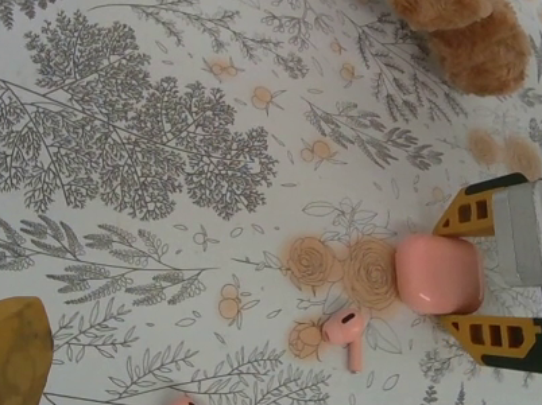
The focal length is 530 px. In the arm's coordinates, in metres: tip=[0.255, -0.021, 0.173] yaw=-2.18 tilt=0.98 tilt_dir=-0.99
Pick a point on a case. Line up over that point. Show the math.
Case: pixel (438, 272)
Spot straight below the gripper: (120, 353)
Offset right in the image ≈ 0.169 m
Offset up in the image ≈ 0.044 m
Image right, in the arm's axes = (cos(yaw), sin(yaw)) = (cos(-2.18), sin(-2.18)) = (-0.572, -0.820)
Image up, in the arm's axes = (-sin(yaw), cos(yaw)) = (0.820, -0.572)
Move = offset right · image right + offset up · image up = 0.169 · (-0.572, -0.820) + 0.044 · (0.820, -0.572) = (-0.061, -0.164) m
Target = tip + move = (0.255, -0.021) + (-0.061, -0.164) = (0.194, -0.185) m
Distance to move = √((-0.061)² + (-0.164)²) = 0.175 m
Lined up to begin with (within 0.02 m)? 0.175 ≥ 0.02, so no
